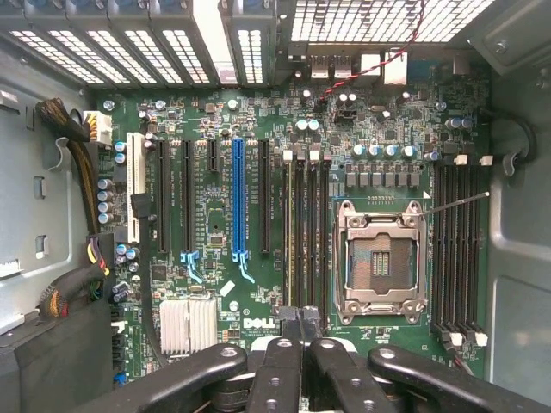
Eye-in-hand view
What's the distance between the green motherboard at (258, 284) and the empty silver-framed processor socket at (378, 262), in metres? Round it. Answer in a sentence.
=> Going straight from the green motherboard at (258, 284) to the empty silver-framed processor socket at (378, 262) covers 0.10m.
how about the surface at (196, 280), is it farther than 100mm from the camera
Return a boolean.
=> True
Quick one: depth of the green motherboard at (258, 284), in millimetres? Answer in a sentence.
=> From the viewpoint of this photo, the green motherboard at (258, 284) is 286mm away.
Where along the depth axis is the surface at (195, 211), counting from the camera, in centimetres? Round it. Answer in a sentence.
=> The surface at (195, 211) has a depth from the camera of 28cm.
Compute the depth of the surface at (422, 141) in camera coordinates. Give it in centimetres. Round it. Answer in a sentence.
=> In camera coordinates, the surface at (422, 141) has a depth of 28cm.
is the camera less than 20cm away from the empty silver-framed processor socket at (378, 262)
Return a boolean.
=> False
